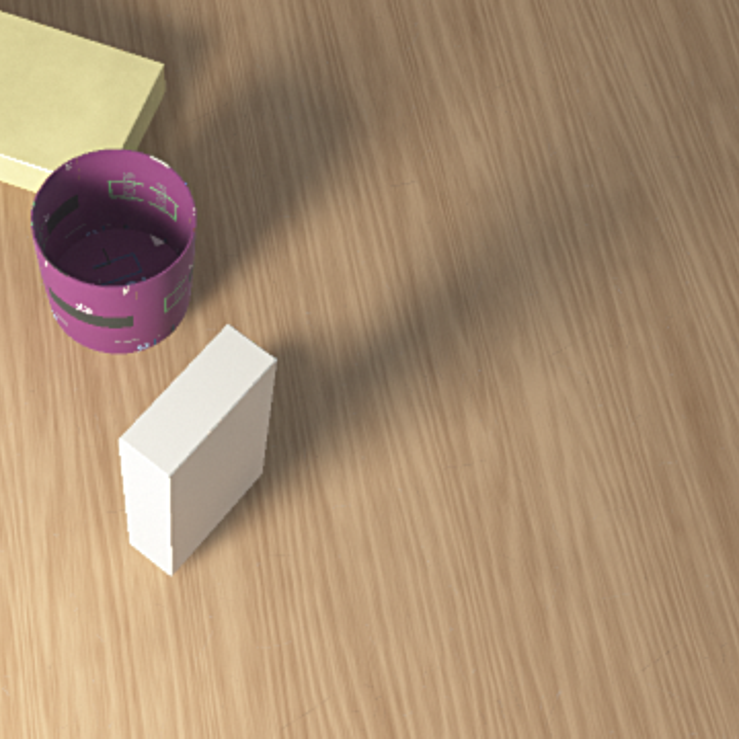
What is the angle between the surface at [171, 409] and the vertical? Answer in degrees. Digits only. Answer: 90
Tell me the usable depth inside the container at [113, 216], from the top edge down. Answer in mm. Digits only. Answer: 88
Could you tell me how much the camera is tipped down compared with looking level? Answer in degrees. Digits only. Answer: 63
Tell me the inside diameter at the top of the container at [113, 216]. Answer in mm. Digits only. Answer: 99
